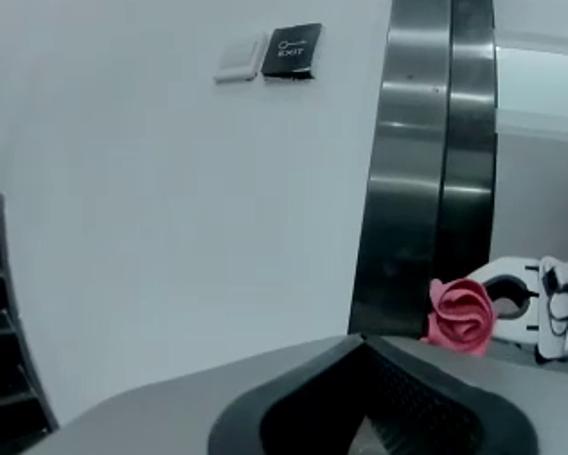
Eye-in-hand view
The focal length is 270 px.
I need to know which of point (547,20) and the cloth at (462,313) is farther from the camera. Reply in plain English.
Point (547,20) is the farther one.

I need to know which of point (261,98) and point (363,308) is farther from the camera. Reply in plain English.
Point (261,98) is the farther one.

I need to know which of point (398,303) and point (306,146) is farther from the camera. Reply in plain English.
Point (306,146) is the farther one.

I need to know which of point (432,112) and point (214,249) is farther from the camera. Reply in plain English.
Point (214,249) is the farther one.

